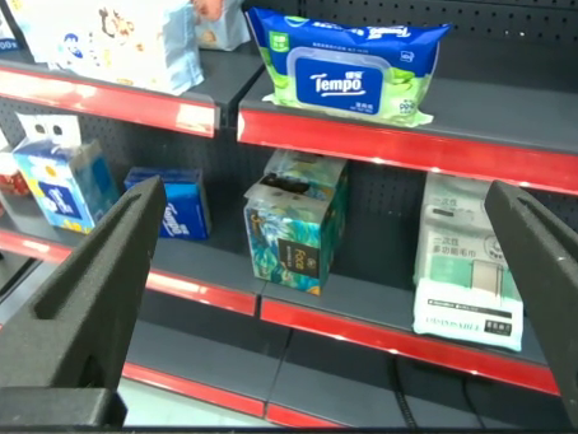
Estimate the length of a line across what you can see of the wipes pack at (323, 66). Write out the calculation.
Actual size ≈ 18.2 cm
Edges: (263, 61), (431, 75)
Size in the image = √((431 − 263)² + (75 − 61)²) = 169 px
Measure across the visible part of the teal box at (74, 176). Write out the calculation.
Actual size ≈ 14.8 cm
Edges: (36, 196), (104, 162)
Size in the image = √((104 − 36)² + (196 − 162)²) = 76 px
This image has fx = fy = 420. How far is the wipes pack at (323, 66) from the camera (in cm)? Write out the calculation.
Distance from the camera = focal length × actual size ÷ size in the image = 420 × 18.2 ÷ 169 = 45.2 cm
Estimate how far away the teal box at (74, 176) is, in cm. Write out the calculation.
Distance from the camera = focal length × actual size ÷ size in the image = 420 × 14.8 ÷ 76 = 81.8 cm
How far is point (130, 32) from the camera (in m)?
0.48
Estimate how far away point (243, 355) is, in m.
1.04
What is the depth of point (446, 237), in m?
0.75
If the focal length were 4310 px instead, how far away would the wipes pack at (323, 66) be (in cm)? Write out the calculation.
Distance from the camera = focal length × actual size ÷ size in the image = 4310 × 18.2 ÷ 169 = 464.2 cm
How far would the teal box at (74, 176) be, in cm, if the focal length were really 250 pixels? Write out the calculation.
Distance from the camera = focal length × actual size ÷ size in the image = 250 × 14.8 ÷ 76 = 48.7 cm
